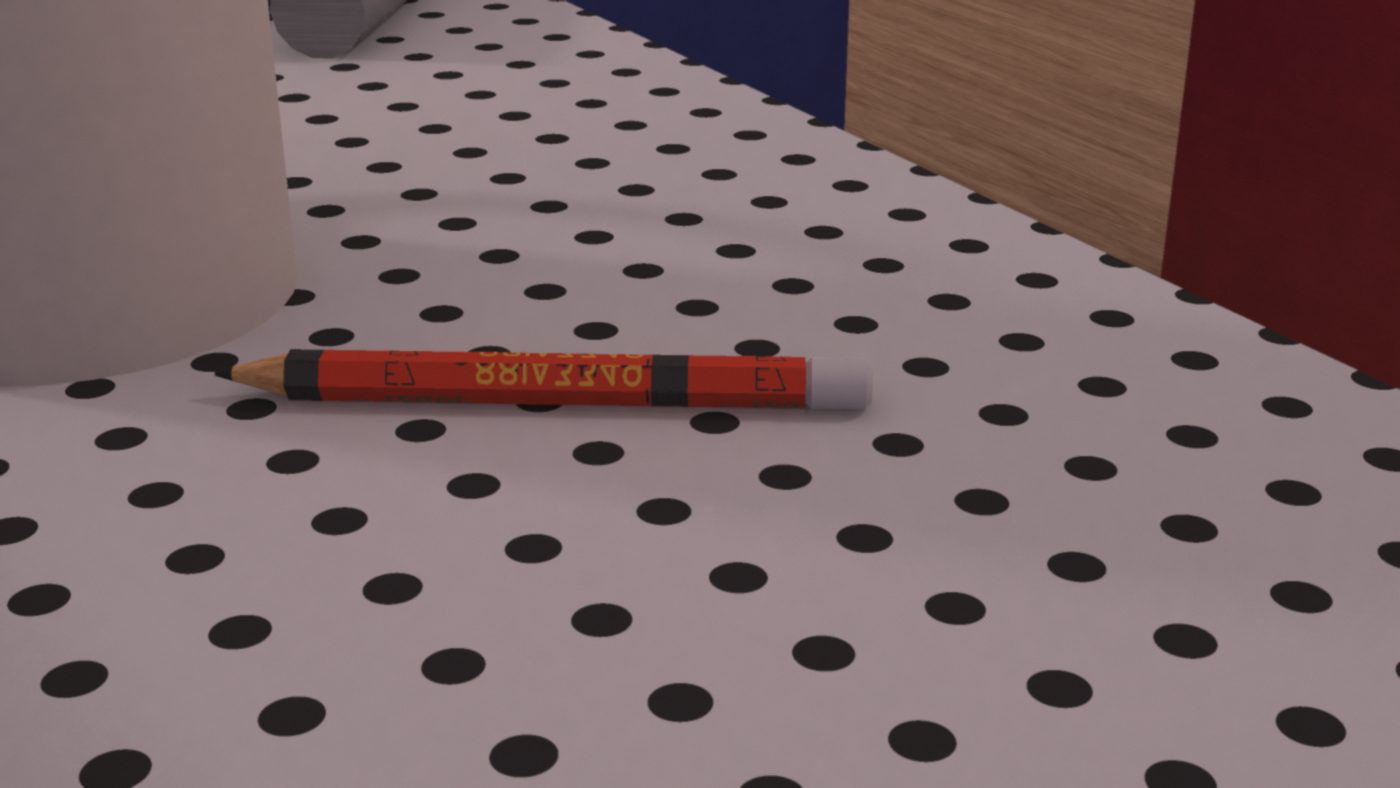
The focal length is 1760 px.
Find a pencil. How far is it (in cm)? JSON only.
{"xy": [562, 379], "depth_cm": 29.0}
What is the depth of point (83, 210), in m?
0.291
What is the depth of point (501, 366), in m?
0.290
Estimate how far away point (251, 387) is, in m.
0.300
